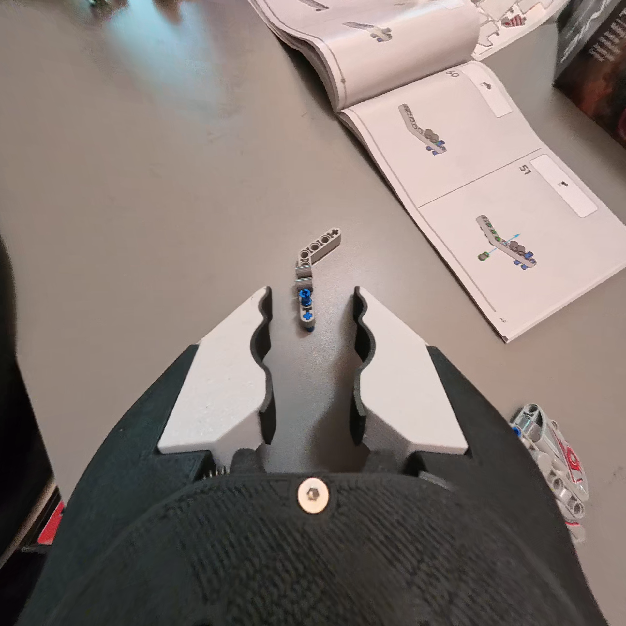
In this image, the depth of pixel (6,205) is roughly 0.162 m.
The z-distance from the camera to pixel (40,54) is 0.198 m.
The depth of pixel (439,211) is 0.175 m.
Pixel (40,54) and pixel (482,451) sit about 0.360 m from each other.
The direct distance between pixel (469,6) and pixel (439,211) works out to 0.162 m.
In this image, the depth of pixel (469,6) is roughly 0.194 m.
